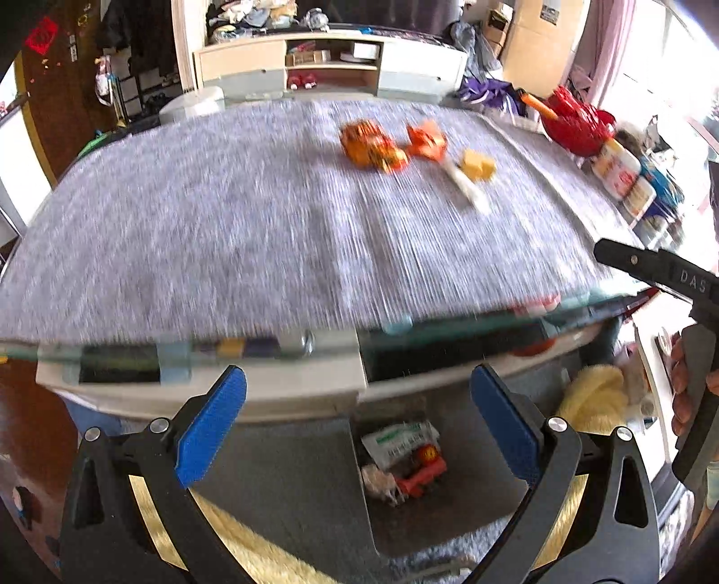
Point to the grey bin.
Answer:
[477,517]

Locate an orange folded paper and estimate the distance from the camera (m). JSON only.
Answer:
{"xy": [426, 137], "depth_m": 0.269}

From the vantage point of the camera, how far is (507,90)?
4.024 feet

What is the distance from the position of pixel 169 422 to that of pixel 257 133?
340mm

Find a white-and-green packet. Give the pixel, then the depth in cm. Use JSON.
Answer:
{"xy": [398, 443], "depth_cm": 42.1}

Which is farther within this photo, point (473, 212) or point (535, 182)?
point (535, 182)

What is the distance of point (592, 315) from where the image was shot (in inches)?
16.70

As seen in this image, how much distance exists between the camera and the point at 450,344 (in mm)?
352

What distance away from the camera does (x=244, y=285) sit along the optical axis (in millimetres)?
167

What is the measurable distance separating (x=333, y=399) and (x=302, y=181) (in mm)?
247

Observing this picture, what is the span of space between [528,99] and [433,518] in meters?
0.849

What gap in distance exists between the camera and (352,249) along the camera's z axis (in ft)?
0.632

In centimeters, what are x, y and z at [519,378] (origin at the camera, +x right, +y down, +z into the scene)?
(37.3, 20.8, 54.7)

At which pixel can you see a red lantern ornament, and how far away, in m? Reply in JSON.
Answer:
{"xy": [427, 454], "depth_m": 0.412}

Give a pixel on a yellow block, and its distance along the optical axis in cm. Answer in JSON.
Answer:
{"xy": [479, 165], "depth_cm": 25.5}

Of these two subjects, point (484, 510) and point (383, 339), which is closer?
point (383, 339)

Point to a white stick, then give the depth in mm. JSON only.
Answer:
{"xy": [468, 189], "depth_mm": 243}

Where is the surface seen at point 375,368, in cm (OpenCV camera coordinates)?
(1.9, 9.5, 32.5)

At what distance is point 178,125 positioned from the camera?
1.047ft

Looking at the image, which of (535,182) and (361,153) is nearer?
(361,153)

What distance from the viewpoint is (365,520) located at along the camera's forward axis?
36.5cm

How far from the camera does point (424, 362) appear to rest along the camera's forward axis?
13.23 inches

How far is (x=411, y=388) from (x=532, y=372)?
43.8 cm
